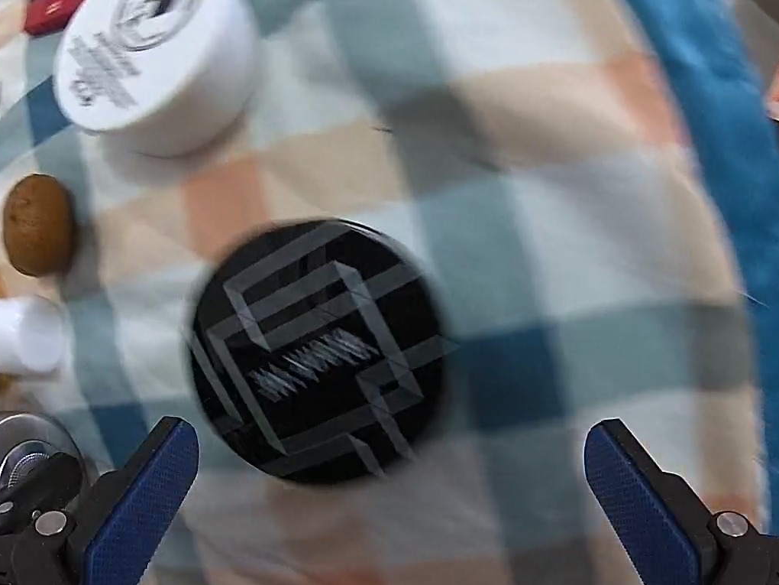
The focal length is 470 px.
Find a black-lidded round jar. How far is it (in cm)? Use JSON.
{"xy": [316, 352], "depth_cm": 16.6}
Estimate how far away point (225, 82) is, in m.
0.151
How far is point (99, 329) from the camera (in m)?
0.178
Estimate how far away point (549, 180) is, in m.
0.148
